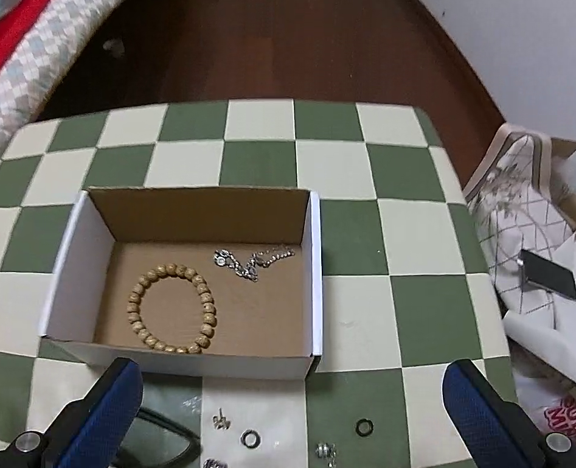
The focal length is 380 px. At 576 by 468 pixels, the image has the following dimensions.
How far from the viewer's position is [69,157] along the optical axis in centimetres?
37.8

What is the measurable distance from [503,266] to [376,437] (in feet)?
1.75

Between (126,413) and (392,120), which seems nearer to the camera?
(126,413)

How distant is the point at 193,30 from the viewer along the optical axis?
1.40 meters

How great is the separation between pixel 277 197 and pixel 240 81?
1039 mm

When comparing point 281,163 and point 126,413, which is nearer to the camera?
point 126,413

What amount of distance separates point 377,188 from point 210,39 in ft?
4.26

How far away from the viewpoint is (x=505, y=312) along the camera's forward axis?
0.62 m

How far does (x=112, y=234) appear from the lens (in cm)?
30.8

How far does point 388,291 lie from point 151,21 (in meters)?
1.71

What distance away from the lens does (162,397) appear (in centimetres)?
24.9

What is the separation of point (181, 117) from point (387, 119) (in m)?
0.24

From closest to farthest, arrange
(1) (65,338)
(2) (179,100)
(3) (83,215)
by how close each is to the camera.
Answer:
(1) (65,338) < (3) (83,215) < (2) (179,100)

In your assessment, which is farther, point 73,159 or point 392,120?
point 392,120

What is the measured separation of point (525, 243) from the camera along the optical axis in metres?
0.63

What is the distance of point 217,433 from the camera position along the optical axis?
23.8 cm

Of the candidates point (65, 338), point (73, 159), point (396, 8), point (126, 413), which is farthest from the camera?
point (396, 8)

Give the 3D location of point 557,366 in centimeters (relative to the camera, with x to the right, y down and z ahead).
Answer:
(44.4, 21.1, 47.2)

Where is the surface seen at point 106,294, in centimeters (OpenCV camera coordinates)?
(-15.4, 4.9, 28.9)

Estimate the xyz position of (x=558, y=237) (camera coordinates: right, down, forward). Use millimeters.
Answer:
(586, -3, 661)

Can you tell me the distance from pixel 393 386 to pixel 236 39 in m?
1.43

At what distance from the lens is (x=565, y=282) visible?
23.28 inches

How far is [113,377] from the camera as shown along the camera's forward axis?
0.09m
